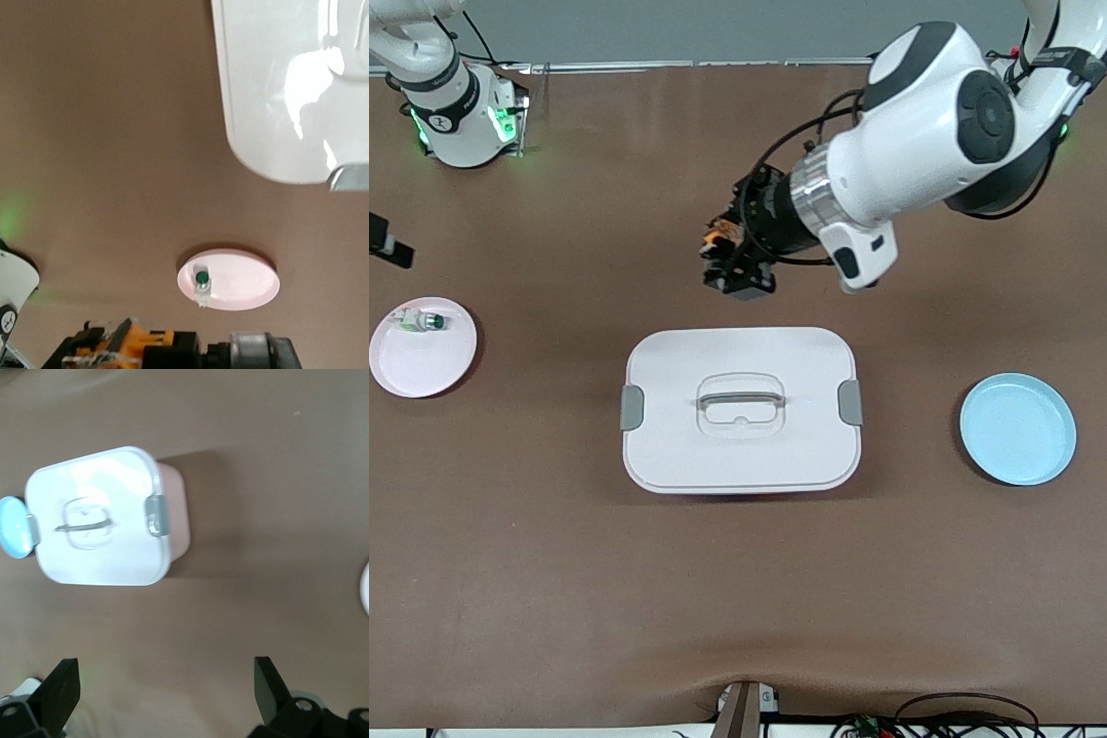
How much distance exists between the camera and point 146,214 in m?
0.656

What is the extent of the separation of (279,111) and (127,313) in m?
0.686

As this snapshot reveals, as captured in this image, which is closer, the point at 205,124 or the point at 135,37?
the point at 135,37

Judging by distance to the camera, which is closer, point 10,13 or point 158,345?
point 158,345

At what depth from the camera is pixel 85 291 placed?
846mm

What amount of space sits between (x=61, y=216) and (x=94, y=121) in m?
0.213

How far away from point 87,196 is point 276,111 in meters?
0.395

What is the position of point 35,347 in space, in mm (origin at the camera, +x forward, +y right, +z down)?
(1083, -388, 425)

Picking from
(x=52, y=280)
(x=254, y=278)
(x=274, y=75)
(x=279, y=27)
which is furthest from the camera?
(x=52, y=280)

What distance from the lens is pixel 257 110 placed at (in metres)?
0.322

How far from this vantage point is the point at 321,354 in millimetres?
924

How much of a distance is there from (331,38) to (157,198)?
0.393m

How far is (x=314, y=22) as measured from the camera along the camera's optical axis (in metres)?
0.274

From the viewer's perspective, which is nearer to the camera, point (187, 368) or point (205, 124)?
point (187, 368)

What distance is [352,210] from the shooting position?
1.955 feet

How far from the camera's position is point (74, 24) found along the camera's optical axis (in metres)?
0.456

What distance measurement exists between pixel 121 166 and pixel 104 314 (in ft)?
1.468

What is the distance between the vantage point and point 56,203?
2.175ft

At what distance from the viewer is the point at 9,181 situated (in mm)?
642

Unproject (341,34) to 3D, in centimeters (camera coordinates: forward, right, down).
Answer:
(27.7, 10.3, -9.9)

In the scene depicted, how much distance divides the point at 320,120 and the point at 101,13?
25.8 centimetres

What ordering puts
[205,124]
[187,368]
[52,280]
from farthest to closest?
[52,280]
[205,124]
[187,368]

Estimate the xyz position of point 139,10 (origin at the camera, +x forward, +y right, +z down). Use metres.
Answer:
(0.436, -0.045, -0.175)
